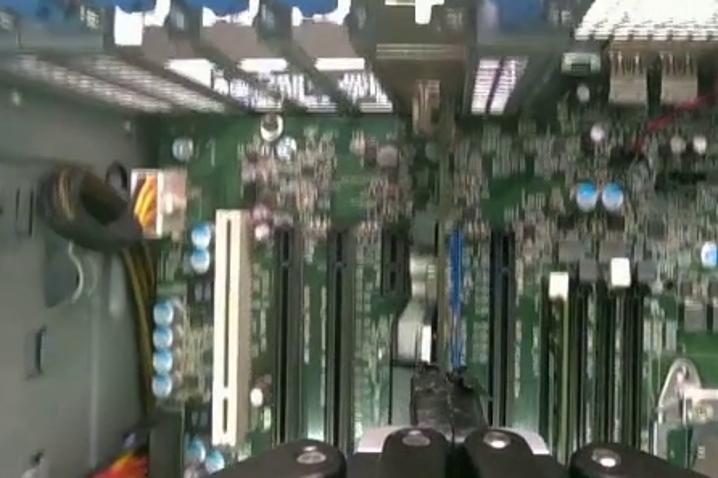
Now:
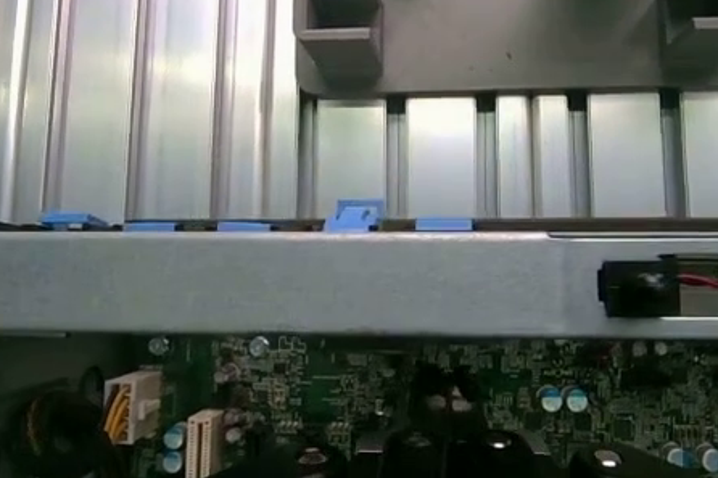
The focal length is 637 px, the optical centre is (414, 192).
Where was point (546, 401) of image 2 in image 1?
[581, 197]
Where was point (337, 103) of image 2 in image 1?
out of view
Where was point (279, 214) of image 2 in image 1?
hidden
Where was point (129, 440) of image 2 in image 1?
[158, 231]
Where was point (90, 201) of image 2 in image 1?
hidden
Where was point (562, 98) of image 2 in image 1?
out of view
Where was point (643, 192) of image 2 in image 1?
out of view
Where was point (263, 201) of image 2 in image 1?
hidden
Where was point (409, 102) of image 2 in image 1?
out of view
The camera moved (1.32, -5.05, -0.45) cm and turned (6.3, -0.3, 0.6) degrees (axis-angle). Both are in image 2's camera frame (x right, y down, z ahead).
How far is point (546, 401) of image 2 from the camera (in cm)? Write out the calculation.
Same point in image 1: (581, 197)
Lens distortion: small
Without the rotation = (581, 197) rotated by (-6.3, 0.3, -0.6) degrees = (586, 266)
Parallax in y = 266 − 401 = -135 px
Pixels from centre = 266 − 192 = 74 px
Depth = (focal length × move down − pixels from centre × move ahead) / parallax = (637 × (-5.05) − 74 × (-0.45)) / (-135) = (-3216.85 − (-33.3)) / (-135) = -3183.55 / (-135) = 23.6 cm
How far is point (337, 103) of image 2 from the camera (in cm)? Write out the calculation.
Same point in image 1: out of view, so can't triangulate
Depth ≈ 28.4 cm
